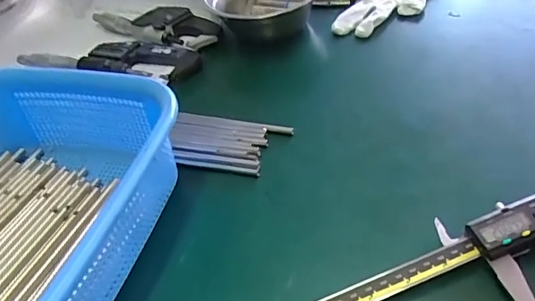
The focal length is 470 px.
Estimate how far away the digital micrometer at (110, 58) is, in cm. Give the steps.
Opposite edges: (18, 55), (200, 70)
Real size: about 18.6 cm
Apparent size = sqrt((200 - 18)^2 + (70 - 55)^2) = 183 px
Distance = focal length * real size / apparent size = 470 * 18.6 / 183 = 47.8 cm
